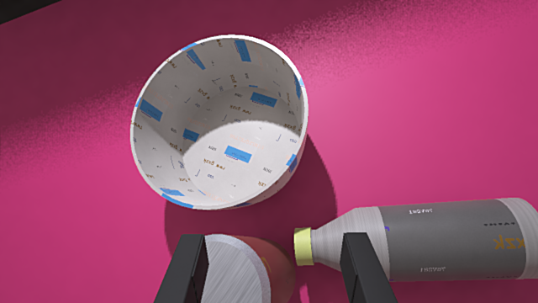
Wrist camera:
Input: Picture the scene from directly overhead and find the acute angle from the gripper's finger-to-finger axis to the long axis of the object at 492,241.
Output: 2°
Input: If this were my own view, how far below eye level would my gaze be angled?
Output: 69°
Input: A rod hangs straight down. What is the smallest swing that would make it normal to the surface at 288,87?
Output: 81°
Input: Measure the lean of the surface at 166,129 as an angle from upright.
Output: 10°
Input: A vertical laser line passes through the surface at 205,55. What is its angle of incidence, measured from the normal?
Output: 84°
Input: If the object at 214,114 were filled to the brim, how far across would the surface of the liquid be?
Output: 0.150 m
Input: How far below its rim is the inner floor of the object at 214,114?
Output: 0.071 m
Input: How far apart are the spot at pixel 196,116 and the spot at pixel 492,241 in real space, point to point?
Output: 0.285 m
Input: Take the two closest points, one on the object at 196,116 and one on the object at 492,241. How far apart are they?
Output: 0.036 m
